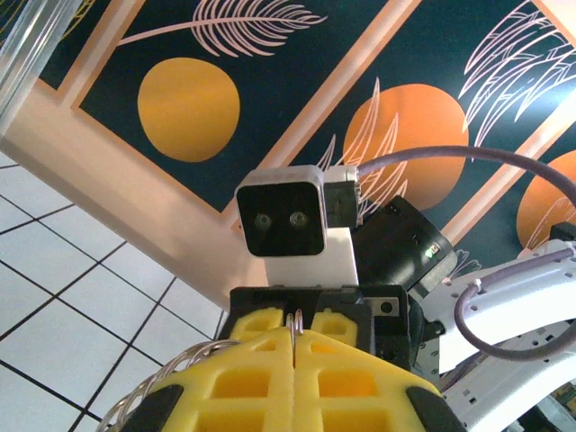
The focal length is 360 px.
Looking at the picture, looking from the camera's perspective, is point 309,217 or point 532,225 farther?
point 532,225

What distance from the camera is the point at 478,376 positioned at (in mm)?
385

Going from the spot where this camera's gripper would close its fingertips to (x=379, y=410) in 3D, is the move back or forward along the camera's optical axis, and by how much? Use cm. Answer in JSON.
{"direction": "back", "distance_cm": 3.5}

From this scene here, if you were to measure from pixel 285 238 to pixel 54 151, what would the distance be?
63.1cm

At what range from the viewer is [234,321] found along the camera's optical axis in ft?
0.522

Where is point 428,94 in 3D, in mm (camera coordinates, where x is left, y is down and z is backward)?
(-249, -216, -617)

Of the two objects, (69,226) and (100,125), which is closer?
(69,226)

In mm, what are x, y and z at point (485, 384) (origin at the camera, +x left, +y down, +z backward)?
(-213, 178, -377)

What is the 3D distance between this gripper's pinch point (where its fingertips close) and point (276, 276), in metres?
0.101

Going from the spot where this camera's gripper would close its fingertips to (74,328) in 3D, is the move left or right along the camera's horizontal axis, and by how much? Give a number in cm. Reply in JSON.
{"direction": "left", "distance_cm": 23.2}

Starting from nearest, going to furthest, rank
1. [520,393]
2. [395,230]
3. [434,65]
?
[395,230] → [520,393] → [434,65]

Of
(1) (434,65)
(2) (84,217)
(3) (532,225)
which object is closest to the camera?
(2) (84,217)

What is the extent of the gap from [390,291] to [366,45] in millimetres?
531

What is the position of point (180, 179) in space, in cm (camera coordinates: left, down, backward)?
(19.4, -7.1, -65.2)

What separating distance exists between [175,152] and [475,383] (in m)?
0.565

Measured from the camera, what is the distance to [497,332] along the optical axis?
0.308m

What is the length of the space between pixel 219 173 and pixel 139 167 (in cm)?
14.5

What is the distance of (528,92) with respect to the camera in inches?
24.30

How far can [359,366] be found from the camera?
71mm

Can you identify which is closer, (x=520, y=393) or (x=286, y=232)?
(x=286, y=232)

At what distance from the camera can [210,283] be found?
0.702 m

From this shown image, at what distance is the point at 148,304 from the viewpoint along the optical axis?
498mm

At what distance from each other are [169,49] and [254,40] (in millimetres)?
143

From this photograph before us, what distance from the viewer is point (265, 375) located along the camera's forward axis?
0.070 metres

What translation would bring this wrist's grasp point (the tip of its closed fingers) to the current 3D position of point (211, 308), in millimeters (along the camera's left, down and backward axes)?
(127, 118, -507)

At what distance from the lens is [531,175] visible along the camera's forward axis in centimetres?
65.9

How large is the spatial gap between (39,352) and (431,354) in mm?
357
